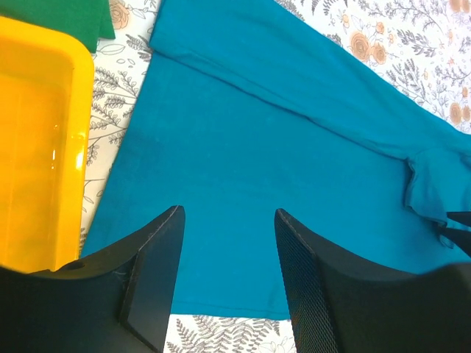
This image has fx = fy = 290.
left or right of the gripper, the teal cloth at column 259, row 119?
Right for the teal cloth at column 259, row 119.

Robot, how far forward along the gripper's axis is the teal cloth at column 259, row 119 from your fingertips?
Estimated 16.4 cm.

